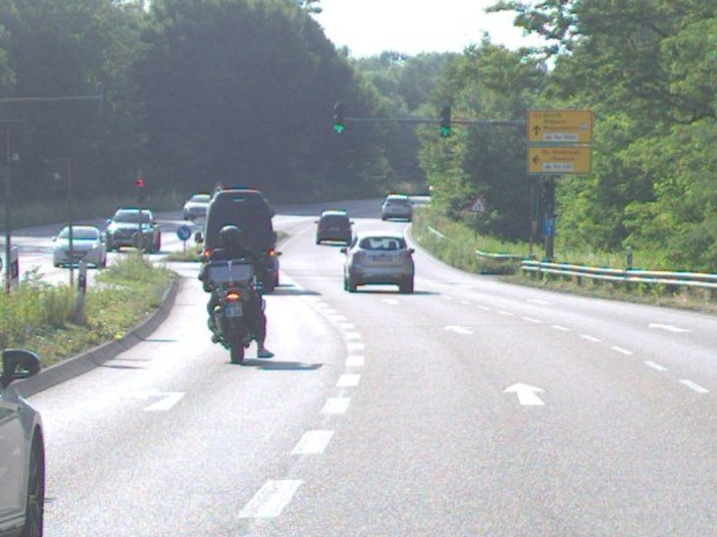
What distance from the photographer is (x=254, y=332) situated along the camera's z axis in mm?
44822

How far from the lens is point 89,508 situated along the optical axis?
20330mm

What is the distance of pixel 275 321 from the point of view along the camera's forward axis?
4511 cm

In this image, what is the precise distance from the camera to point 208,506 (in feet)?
67.1

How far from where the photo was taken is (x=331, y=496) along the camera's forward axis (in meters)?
21.1
